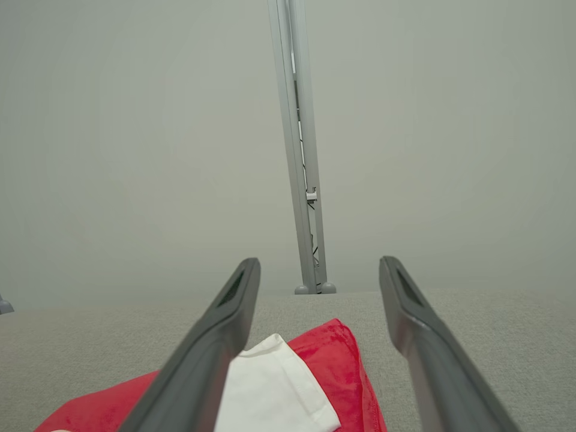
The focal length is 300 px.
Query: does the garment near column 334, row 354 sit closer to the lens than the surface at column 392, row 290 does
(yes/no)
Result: no
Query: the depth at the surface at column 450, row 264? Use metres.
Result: about 0.693m
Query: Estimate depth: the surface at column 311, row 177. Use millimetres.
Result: about 713mm
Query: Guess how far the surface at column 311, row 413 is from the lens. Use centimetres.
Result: about 23.3cm
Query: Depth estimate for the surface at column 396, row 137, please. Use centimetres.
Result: about 65.9cm
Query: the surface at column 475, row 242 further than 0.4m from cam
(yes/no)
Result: yes
